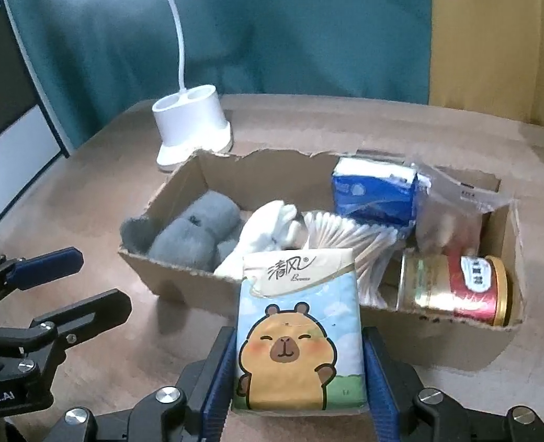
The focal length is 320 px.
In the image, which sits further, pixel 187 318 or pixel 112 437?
pixel 187 318

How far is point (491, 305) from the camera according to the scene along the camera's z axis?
135 millimetres

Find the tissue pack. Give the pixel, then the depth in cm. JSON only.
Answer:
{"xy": [290, 342], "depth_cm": 10.2}

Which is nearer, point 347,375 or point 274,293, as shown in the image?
point 347,375

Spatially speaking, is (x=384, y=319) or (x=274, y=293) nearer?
(x=274, y=293)

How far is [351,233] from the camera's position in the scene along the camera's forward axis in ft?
0.731

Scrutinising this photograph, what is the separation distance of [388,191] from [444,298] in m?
0.082

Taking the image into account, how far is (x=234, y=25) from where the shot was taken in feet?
1.503

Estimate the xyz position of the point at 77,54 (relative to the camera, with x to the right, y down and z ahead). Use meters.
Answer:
(-0.429, -0.371, 0.542)

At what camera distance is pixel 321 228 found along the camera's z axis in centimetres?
23.3

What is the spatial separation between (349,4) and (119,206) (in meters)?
0.409

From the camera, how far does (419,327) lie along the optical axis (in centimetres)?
13.9

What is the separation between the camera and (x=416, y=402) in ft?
0.218

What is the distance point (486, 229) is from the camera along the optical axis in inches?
7.40

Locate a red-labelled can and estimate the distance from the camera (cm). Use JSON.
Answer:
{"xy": [460, 290], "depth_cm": 14.5}

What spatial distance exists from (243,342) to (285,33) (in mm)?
472

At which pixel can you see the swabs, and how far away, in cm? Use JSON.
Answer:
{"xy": [355, 237], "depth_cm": 22.0}

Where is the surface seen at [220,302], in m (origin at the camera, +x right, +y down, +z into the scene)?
(-0.035, 0.054, 0.208)

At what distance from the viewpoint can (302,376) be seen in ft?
0.309

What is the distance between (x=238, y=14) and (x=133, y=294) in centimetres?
43.5
